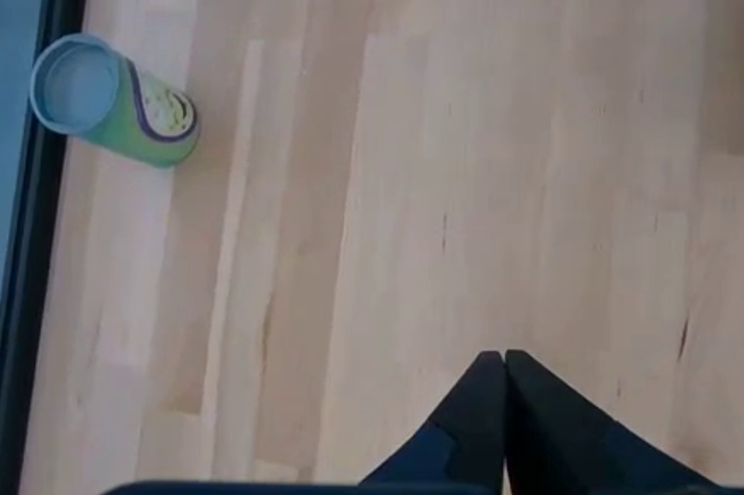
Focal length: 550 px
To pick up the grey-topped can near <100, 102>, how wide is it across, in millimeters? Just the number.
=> 58
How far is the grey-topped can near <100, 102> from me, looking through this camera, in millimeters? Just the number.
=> 346
